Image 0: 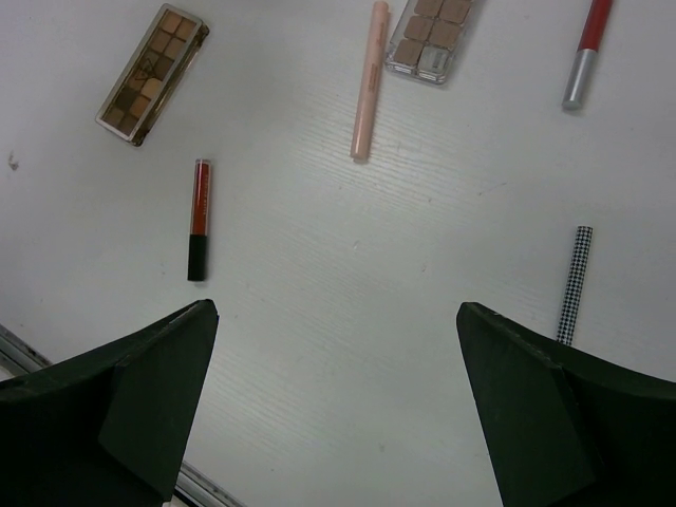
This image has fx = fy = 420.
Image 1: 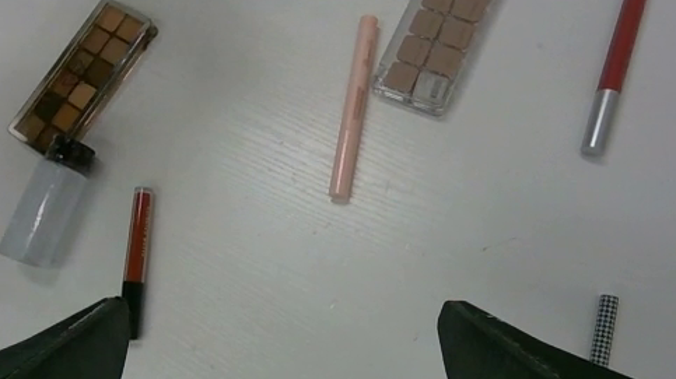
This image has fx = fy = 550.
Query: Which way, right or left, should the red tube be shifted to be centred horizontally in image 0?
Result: right
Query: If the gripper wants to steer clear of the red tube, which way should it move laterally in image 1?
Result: left
